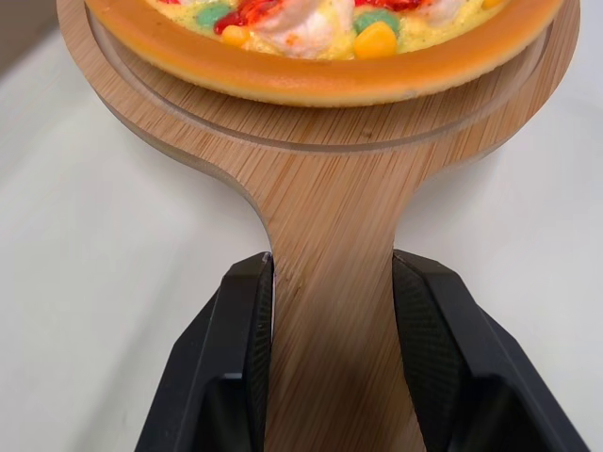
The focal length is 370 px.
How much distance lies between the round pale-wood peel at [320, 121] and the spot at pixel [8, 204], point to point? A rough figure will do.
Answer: 135 millimetres
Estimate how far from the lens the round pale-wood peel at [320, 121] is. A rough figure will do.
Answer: 107 millimetres
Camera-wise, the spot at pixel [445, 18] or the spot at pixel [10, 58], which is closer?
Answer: the spot at pixel [445, 18]
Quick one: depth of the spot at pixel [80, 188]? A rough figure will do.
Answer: 156 millimetres
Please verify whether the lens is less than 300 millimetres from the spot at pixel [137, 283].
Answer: yes
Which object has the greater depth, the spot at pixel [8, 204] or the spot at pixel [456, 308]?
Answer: the spot at pixel [8, 204]
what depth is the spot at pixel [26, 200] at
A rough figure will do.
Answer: 151 millimetres
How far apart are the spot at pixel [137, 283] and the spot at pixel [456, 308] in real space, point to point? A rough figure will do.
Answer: 117 millimetres
